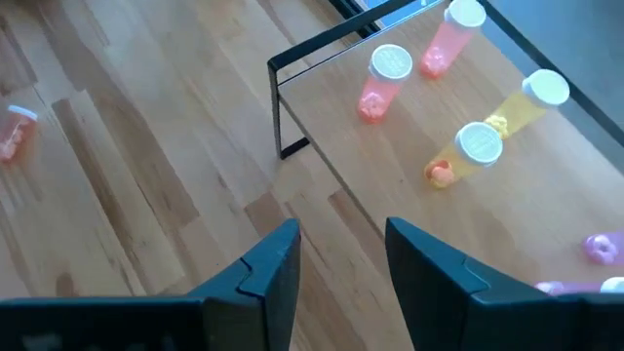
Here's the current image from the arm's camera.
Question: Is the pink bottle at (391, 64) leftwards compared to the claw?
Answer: Nope

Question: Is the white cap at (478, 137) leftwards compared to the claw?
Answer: Nope

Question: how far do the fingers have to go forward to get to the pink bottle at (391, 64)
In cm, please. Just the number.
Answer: 11.9

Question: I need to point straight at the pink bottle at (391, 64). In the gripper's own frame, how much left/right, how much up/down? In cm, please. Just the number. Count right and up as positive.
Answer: (3.6, 5.1)

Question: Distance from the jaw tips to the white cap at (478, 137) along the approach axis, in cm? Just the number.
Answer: 9.0

